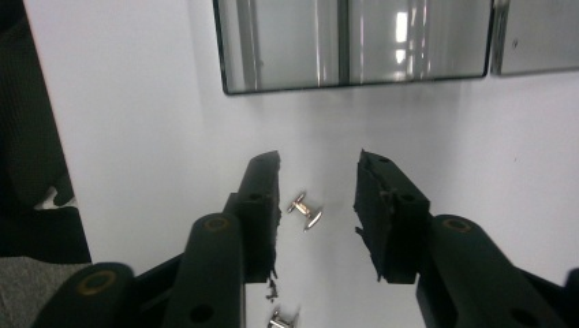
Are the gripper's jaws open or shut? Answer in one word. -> open
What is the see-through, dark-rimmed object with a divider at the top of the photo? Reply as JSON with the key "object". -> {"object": "clear divided container"}
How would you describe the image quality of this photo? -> Slightly soft and grainy
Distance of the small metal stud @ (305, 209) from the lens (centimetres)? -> 19.7 cm.
